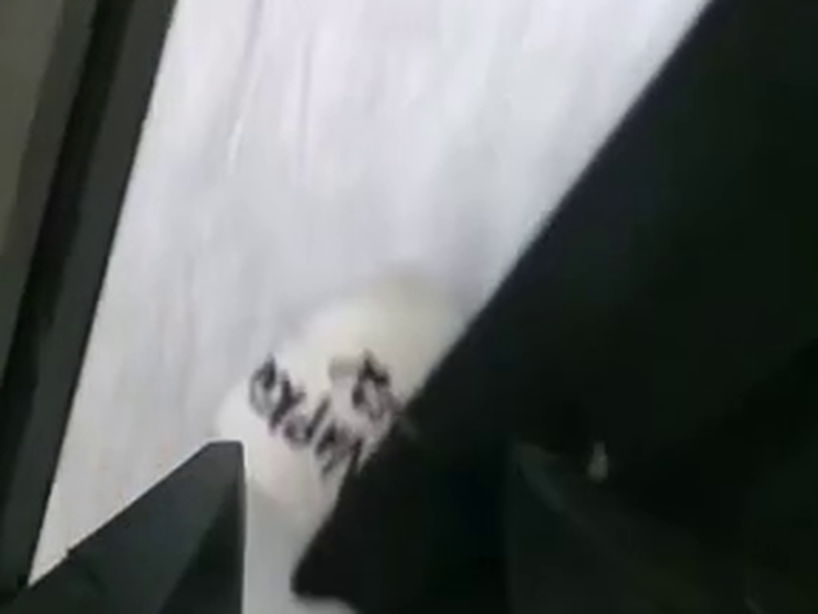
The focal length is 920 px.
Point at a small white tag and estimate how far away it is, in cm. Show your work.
Position in the image: (328, 405)
Edges: (289, 347), (392, 427)
Apparent size = sqrt((392 - 289)^2 + (427 - 347)^2) = 130 px
Real size ≈ 1.8 cm
Depth = focal length * real size / apparent size = 920 * 1.8 / 130 = 12.7 cm
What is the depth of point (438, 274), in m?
0.121
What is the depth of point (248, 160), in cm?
12.9
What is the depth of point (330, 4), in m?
0.127
